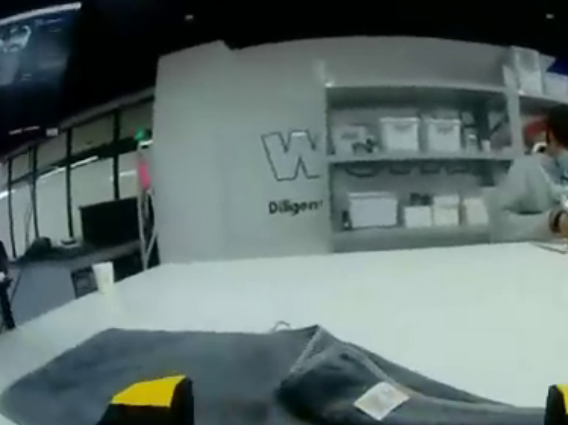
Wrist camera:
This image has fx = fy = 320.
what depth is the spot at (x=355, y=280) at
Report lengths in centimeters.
The depth is 77.5 cm.
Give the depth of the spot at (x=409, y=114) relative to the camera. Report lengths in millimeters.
Depth: 2626 mm.
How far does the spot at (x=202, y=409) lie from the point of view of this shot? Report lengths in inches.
The spot at (x=202, y=409) sits about 11.3 in away.
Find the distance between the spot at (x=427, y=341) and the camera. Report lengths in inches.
I'd say 15.5 in.
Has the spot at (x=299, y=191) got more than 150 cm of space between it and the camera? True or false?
True
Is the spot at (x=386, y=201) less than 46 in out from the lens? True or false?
False
